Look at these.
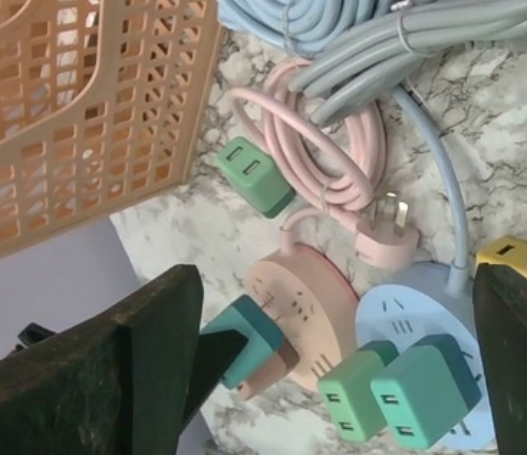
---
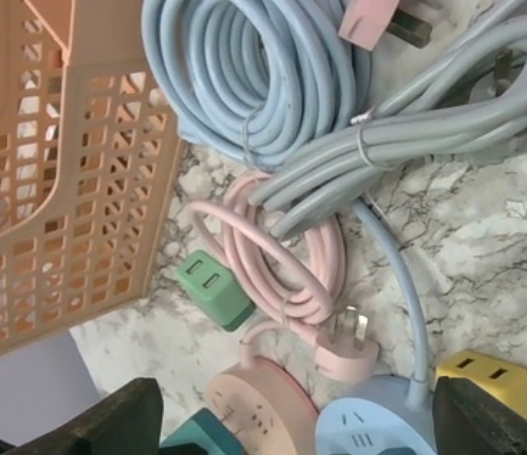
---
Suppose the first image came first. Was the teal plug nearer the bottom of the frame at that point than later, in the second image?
No.
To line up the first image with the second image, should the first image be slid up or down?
Down.
